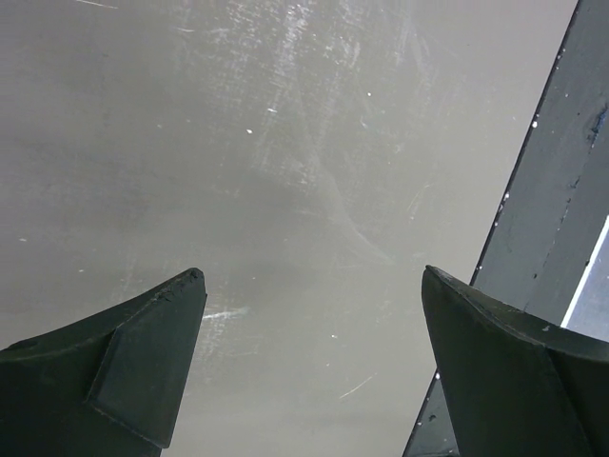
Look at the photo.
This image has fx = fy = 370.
What's nearer the camera in this picture, the point at (381, 346) or the point at (266, 303)?
Looks like the point at (266, 303).

What's nearer the camera in this picture, the point at (502, 147) or the point at (503, 326)?
Looks like the point at (503, 326).

What's nearer the camera in this picture, the point at (271, 407) or the point at (21, 422)?
Looks like the point at (21, 422).

